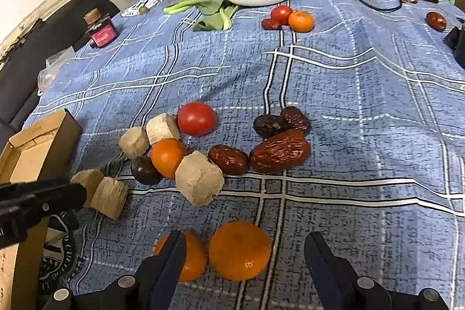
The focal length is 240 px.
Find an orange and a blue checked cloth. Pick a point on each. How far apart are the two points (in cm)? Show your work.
Orange: pixel (240, 248), depth ≈ 12.5 cm
Blue checked cloth: pixel (426, 180), depth ≈ 13.7 cm
Difference in the image plane ≈ 14.1 cm
Depth difference = 13.7 - 12.5 = 1.2 cm
Straight-line distance = √(difference in the image plane² + depth difference²) = √(14.1² + 1.2²) = 14.2 cm
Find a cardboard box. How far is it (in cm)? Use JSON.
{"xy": [40, 151], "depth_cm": 26.6}
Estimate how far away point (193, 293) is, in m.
0.143
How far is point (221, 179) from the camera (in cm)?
16.6
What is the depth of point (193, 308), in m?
0.137
